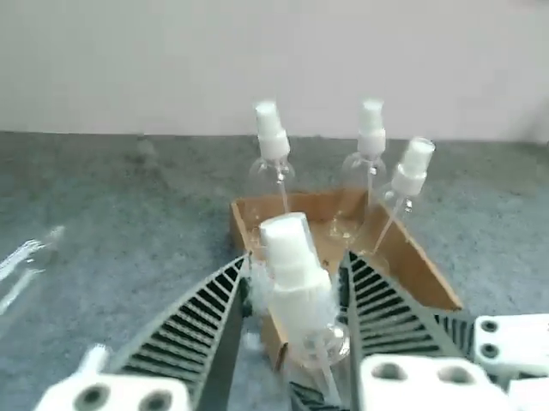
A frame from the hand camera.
is point 425,130 further away than 110 centimeters from cam no
need distance point 236,110 to point 298,99
[cm] 8.0 centimeters
I want to know how far point 355,29 is from point 325,288. [cm] 41.0 centimeters
